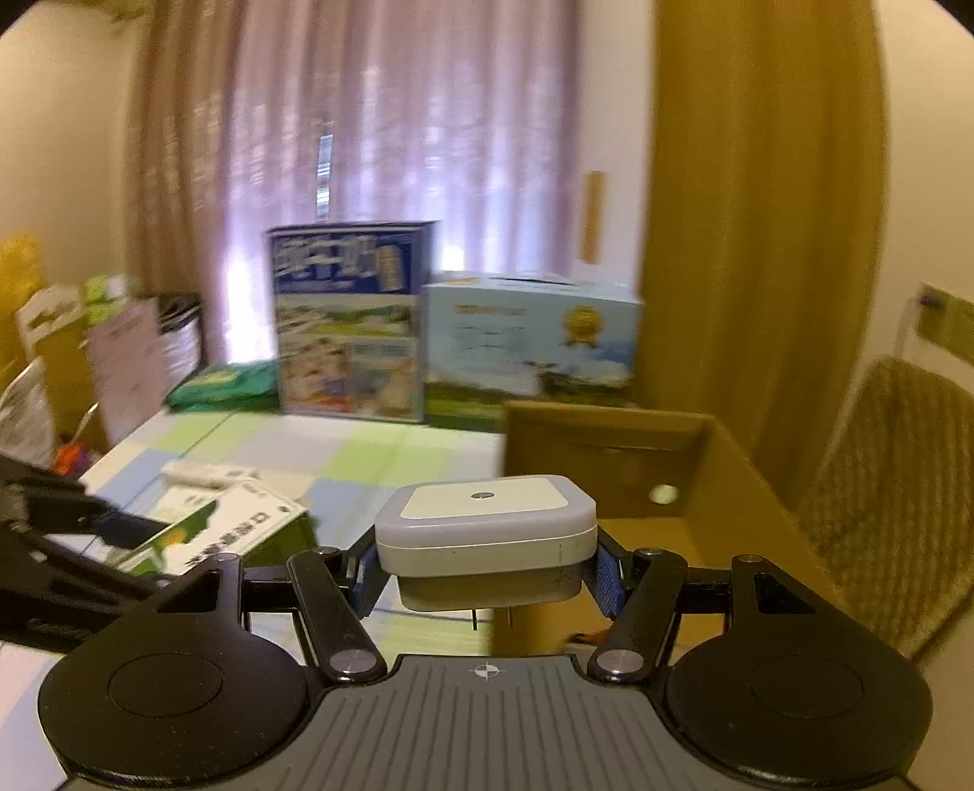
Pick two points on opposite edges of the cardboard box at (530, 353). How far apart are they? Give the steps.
Physical size ≈ 26.4 cm
Endpoints: (427, 353), (633, 353)
Size in pixels = 633 - 427 = 206 px
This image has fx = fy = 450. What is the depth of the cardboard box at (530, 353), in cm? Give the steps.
Depth = focal length * physical size / size in pixels = 450 * 26.4 / 206 = 57.7 cm
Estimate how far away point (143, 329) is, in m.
1.086
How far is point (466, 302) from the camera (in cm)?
54.7
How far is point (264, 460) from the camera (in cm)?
52.4
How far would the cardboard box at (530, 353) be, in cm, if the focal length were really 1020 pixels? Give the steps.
Depth = focal length * physical size / size in pixels = 1020 * 26.4 / 206 = 130.7 cm
